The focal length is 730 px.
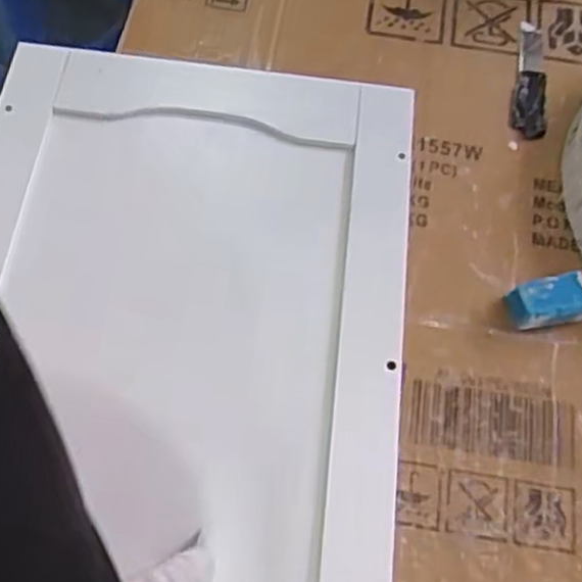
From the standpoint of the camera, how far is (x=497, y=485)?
432mm

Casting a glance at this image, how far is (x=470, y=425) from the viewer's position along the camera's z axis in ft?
1.467

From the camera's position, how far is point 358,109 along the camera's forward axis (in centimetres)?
53.0

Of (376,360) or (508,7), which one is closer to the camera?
(376,360)

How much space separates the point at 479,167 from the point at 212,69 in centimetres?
20.6

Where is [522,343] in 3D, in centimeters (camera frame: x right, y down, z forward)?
(14.6, 3.4, 46.9)

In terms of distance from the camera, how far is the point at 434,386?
17.96 inches

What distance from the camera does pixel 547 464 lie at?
43.9 centimetres

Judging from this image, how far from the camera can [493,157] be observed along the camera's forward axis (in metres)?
0.529

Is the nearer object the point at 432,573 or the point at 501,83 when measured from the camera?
the point at 432,573

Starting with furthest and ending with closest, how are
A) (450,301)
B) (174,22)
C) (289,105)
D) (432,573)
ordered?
(174,22) → (289,105) → (450,301) → (432,573)

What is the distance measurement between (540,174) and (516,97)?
6.6 centimetres

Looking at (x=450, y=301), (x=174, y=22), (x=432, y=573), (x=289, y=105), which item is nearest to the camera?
(x=432, y=573)

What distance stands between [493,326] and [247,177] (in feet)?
0.641

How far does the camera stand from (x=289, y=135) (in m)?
0.525

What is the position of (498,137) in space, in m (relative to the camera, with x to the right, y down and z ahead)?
(0.148, -0.109, 0.534)

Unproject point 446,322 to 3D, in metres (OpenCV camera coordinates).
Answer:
(0.099, 0.020, 0.472)

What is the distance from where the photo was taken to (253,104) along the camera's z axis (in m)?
0.531

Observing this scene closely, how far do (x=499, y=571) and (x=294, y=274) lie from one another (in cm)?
22.0

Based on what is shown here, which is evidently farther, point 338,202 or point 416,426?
point 338,202

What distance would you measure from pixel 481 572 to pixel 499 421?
8.9cm

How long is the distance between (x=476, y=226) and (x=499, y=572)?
0.223 meters

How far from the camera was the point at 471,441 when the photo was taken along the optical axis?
0.442m
